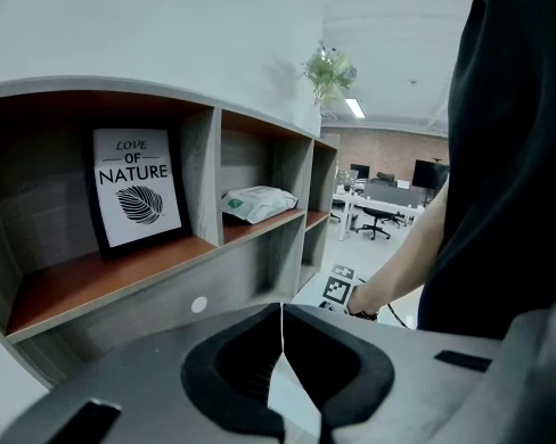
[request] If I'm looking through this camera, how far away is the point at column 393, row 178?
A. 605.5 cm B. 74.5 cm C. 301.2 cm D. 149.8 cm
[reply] C.
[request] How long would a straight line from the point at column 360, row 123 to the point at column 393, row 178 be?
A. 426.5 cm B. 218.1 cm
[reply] B.
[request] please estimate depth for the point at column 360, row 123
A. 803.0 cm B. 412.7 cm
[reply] B.
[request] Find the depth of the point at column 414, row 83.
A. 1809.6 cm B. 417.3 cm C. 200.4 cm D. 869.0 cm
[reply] C.
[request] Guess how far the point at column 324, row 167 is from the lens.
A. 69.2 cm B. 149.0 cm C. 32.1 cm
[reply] A.
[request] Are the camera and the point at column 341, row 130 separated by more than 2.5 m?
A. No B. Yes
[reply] B.
